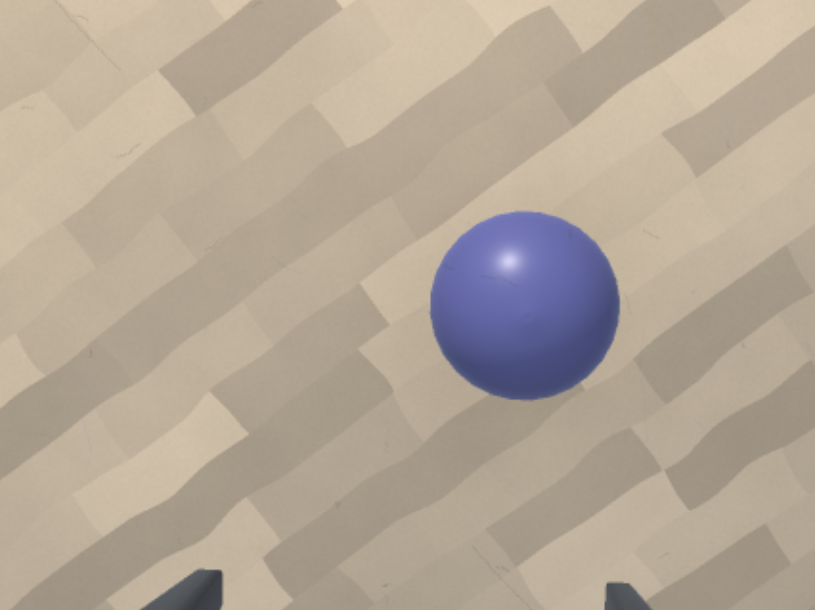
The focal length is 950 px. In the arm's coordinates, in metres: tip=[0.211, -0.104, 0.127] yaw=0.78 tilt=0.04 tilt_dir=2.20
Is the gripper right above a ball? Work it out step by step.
Ball: pixel (525, 305)
Where the gripper would land: (448, 422)
Error right in the image: about 0.017 m
Error up in the image: about 0.035 m
Image right, in the arm's axes = (cos(yaw), sin(yaw)) = (cos(0.78), sin(0.78)) = (0.711, 0.703)
Image up, in the arm's axes = (-sin(yaw), cos(yaw)) = (-0.703, 0.711)
Move = error right * image right + error up * image up = 0.017 * (0.711, 0.703) + 0.035 * (-0.703, 0.711) = (-0.013, 0.037) m
Goal = tip + move = (0.211, -0.104) + (-0.013, 0.037) = (0.198, -0.067) m
Distance to move = sqrt((-0.013)^2 + 0.037^2) = 0.039 m
Lined up (within 0.02 m)? 0.039 >= 0.02, so no
